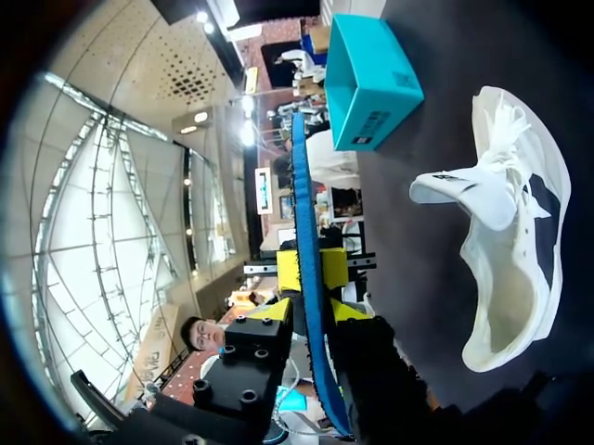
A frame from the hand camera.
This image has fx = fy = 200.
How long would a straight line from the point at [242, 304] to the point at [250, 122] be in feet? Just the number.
17.9
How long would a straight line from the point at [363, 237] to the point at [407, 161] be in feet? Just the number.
3.4
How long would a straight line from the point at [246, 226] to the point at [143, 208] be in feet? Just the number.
11.4
